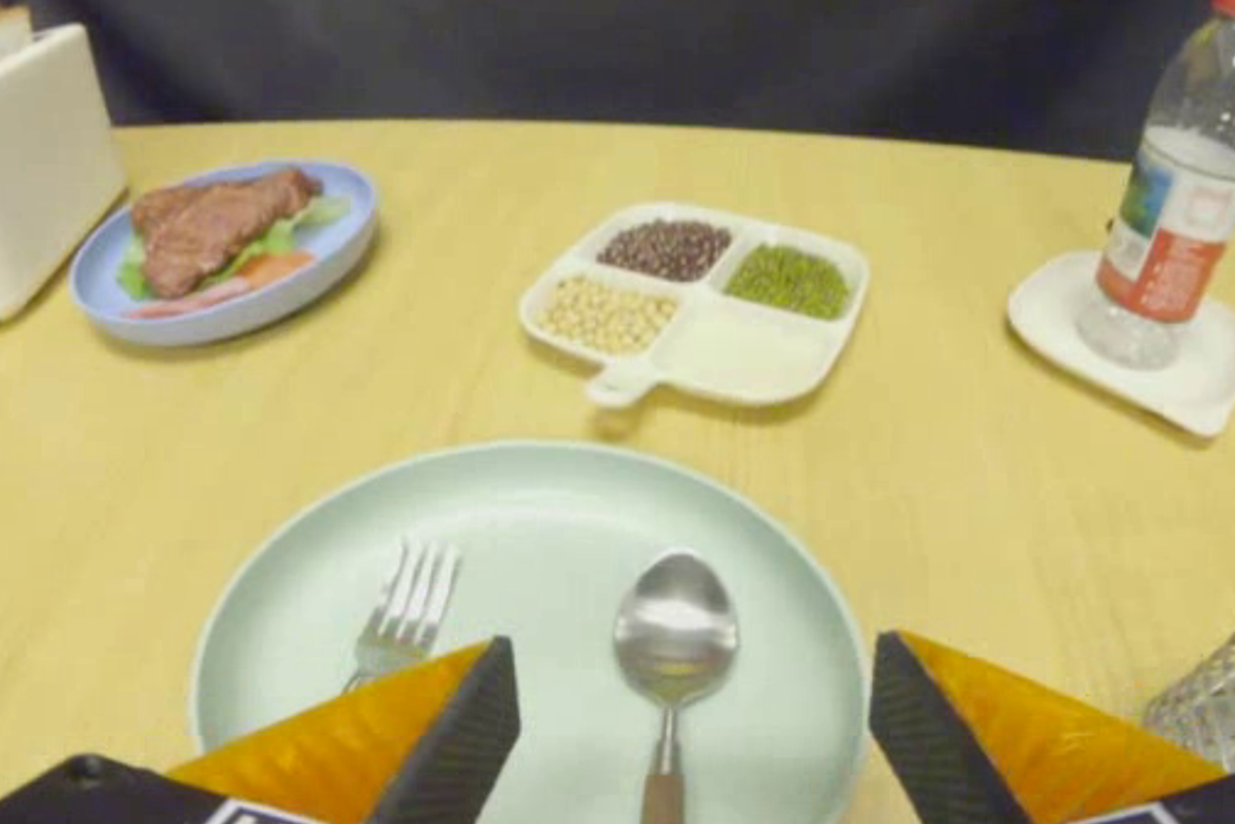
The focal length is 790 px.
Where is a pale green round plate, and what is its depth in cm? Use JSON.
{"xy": [557, 513], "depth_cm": 27.5}
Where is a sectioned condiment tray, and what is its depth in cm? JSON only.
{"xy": [743, 354], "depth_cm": 36.9}
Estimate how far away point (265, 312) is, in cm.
36.0
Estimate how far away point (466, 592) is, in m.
0.245
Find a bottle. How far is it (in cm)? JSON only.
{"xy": [1221, 79], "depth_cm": 29.6}
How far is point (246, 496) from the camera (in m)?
0.279
